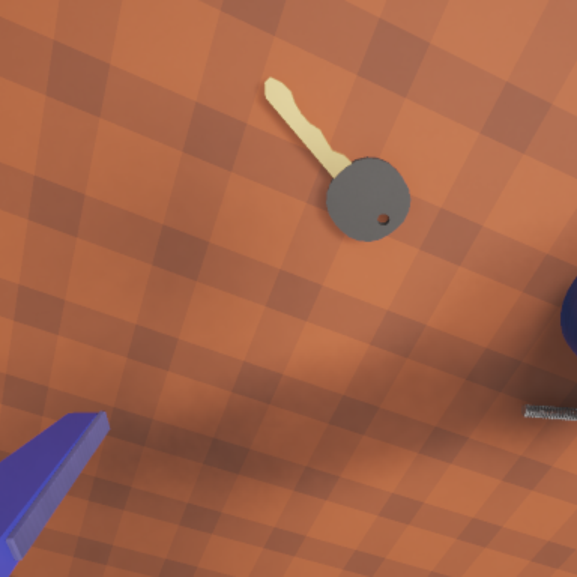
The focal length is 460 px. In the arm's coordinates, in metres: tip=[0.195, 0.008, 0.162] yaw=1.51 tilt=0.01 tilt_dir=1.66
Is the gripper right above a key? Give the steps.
Key: at (352, 181)
Spot straight below the gripper: (348, 288)
Error right in the picture ≈ 0.002 m
Error up in the picture ≈ 0.039 m
Picture right, in the arm's axes = (cos(yaw), sin(yaw)) = (cos(1.51), sin(1.51)) = (0.061, 0.998)
Picture up, in the arm's axes = (-sin(yaw), cos(yaw)) = (-0.998, 0.061)
Move = error right × picture right + error up × picture up = 0.002 × (0.061, 0.998) + 0.039 × (-0.998, 0.061) = (-0.039, 0.004) m
New position = tip + move = (0.195, 0.008) + (-0.039, 0.004) = (0.156, 0.012) m
Distance to move = √((-0.039)² + 0.004²) = 0.039 m
Lined up (within 0.02 m)? 0.039 ≥ 0.02, so no
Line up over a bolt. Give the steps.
Bolt: at (564, 412)
Spot straight below the gripper: (348, 288)
Error right in the picture ≈ 0.085 m
Error up in the picture ≈ -0.051 m
Picture right, in the arm's axes = (cos(yaw), sin(yaw)) = (cos(1.51), sin(1.51)) = (0.061, 0.998)
Picture up, in the arm's axes = (-sin(yaw), cos(yaw)) = (-0.998, 0.061)
Move = error right × picture right + error up × picture up = 0.085 × (0.061, 0.998) + (-0.051) × (-0.998, 0.061) = (0.056, 0.082) m
New position = tip + move = (0.195, 0.008) + (0.056, 0.082) = (0.251, 0.090) m
Distance to move = √(0.056² + 0.082²) = 0.099 m
Lined up before moving (within 0.02 m)? 0.099 ≥ 0.02, so no
